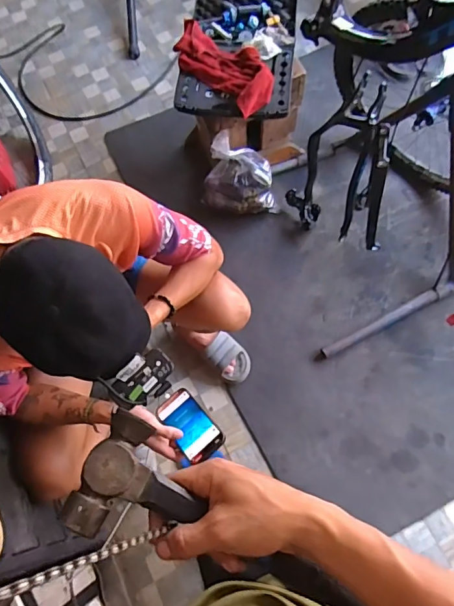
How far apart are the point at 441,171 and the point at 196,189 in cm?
84.5

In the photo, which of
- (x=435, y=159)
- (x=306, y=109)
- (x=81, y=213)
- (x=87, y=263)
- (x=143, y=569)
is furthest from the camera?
(x=306, y=109)

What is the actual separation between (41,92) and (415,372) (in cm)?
171.4

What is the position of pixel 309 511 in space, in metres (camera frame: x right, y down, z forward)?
(0.065, 0.165, 0.364)

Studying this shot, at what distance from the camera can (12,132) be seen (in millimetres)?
1688

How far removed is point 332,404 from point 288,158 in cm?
91.1

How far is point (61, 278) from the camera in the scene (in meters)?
0.553

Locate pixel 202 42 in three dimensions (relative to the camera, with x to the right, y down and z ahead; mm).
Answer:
(-70, -733, 1298)

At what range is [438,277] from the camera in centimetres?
147.1

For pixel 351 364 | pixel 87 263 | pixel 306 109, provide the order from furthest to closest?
pixel 306 109
pixel 351 364
pixel 87 263

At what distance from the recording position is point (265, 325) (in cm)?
143.2

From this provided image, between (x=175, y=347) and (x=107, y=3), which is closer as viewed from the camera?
(x=175, y=347)

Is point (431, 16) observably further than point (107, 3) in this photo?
No

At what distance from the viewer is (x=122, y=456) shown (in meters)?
0.378

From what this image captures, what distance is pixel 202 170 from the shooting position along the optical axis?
165.3cm

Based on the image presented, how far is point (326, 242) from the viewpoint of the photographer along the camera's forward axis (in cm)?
156.4

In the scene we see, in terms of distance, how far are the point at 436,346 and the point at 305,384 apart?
427 mm

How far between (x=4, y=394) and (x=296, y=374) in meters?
0.825

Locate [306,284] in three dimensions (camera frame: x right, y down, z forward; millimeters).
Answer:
(262, -61, 1521)

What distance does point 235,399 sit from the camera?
139.0 centimetres

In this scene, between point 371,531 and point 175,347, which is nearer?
point 371,531

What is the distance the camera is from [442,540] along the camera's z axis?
1.232 m

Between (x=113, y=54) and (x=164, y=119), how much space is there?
0.458 meters
